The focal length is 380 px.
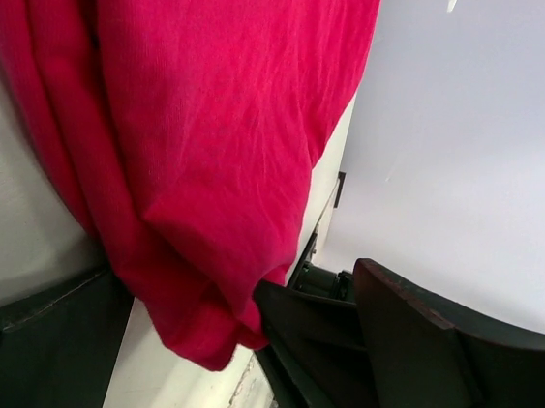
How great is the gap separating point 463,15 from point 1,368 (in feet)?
2.515

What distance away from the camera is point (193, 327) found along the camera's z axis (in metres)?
0.140

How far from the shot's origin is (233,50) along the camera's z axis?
0.459 feet

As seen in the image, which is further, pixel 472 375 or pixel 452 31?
pixel 452 31

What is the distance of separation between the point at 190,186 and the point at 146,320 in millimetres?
80

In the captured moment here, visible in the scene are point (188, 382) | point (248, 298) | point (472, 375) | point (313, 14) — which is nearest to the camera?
point (472, 375)

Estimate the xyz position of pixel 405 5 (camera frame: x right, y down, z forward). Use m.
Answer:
(0.226, -0.339, 0.665)

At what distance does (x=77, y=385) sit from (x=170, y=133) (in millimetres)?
74

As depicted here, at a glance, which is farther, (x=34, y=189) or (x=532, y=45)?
(x=532, y=45)

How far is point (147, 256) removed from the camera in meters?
0.117

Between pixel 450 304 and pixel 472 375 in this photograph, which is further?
pixel 450 304

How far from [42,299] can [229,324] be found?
7.6 cm

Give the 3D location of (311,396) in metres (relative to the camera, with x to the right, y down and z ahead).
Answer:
(0.015, 0.076, 0.146)

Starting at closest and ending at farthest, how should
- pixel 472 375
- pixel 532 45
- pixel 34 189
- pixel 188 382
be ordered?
1. pixel 472 375
2. pixel 34 189
3. pixel 188 382
4. pixel 532 45

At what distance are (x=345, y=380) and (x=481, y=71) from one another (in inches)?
27.64

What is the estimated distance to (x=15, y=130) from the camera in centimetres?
8.3

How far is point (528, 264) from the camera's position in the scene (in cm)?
84.4

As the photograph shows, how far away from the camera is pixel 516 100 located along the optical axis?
688mm

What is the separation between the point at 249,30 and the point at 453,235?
2.774 feet

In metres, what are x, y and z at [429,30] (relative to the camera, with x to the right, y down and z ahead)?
(0.270, -0.300, 0.673)

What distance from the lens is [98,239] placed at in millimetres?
120

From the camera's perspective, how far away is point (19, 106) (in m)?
0.083

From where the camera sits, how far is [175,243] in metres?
0.118
